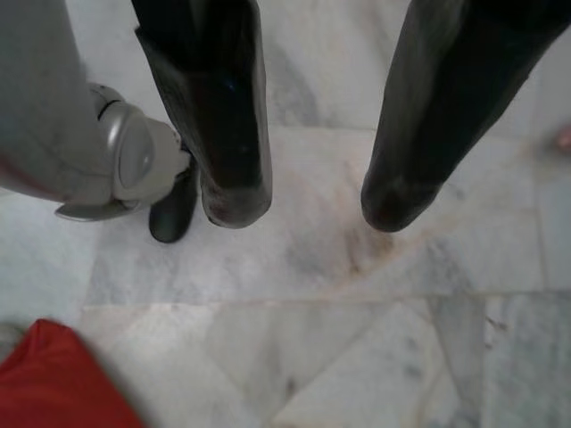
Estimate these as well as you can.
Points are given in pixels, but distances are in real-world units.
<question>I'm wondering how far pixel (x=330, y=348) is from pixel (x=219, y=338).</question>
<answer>Just about 19.0cm.</answer>
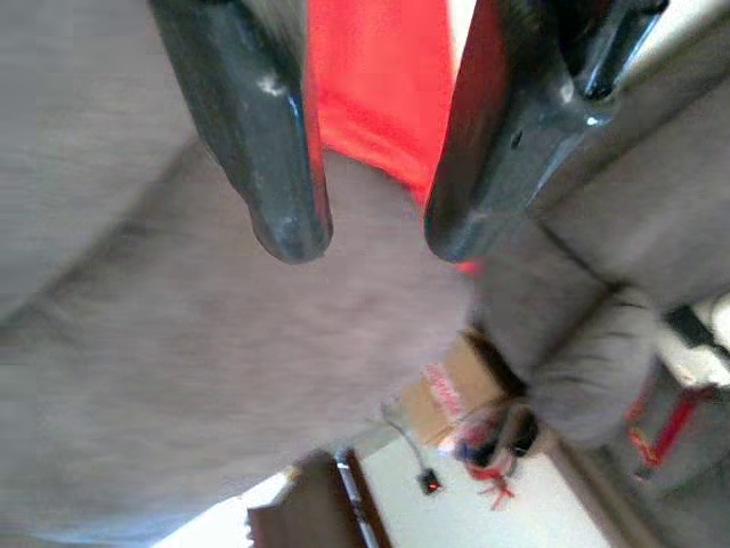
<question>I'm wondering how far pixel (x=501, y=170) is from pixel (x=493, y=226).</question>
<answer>Just about 1.7cm.</answer>
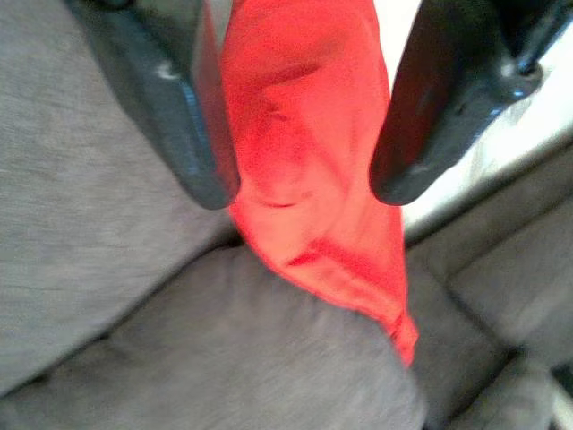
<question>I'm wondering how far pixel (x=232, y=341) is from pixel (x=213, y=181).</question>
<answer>Just about 20.9cm.</answer>
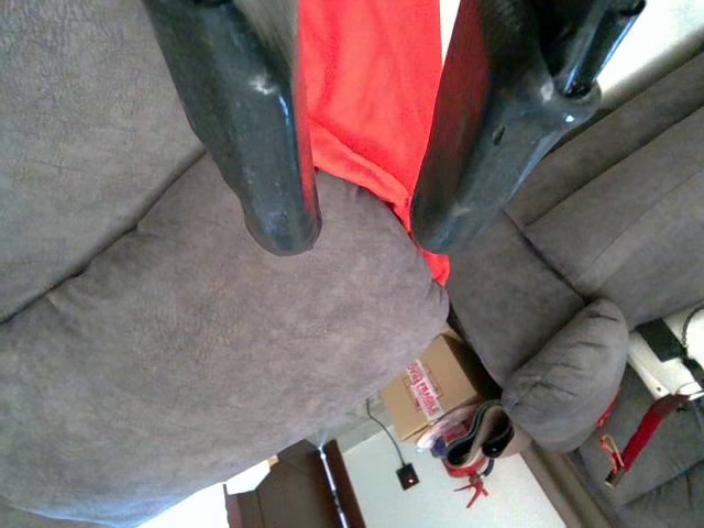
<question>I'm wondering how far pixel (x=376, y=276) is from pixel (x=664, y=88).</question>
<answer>Just about 91.9cm.</answer>
